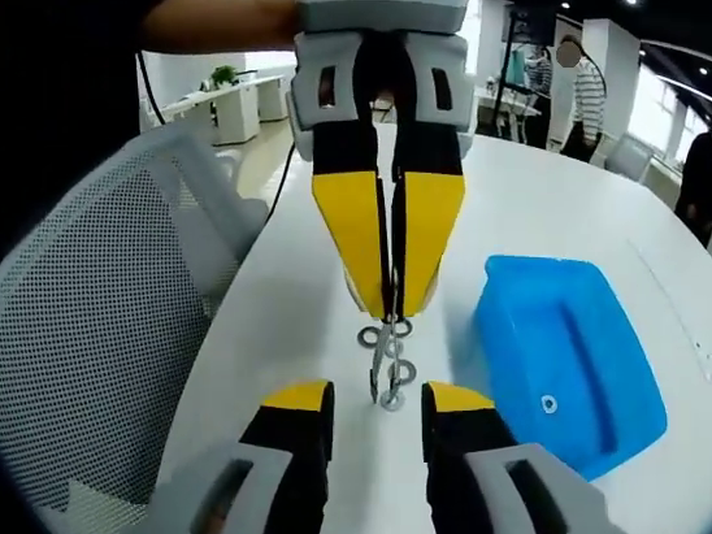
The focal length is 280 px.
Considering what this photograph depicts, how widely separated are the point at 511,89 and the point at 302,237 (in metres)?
1.884

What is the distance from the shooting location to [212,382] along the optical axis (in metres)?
0.167

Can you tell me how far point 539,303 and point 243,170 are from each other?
2592 millimetres

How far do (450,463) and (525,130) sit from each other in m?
2.596

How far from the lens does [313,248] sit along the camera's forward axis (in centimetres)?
27.5

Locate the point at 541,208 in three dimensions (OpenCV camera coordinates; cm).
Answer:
(28.6, -9.1, 35.0)

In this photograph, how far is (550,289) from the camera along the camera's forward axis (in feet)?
0.650

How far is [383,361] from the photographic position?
18.4cm

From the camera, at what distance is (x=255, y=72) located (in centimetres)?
333.2

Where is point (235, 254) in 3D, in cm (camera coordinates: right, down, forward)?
(-13.5, -1.4, 28.7)

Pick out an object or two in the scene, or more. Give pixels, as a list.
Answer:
- washers (386, 373)
- tweezers (389, 339)

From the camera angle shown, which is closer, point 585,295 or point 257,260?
point 585,295

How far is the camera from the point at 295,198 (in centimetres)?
35.3

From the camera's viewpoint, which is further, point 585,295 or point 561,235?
point 561,235

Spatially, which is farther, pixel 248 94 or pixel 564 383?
pixel 248 94

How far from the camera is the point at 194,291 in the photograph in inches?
9.03

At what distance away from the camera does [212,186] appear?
250 mm

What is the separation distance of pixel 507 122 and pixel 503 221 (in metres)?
2.163
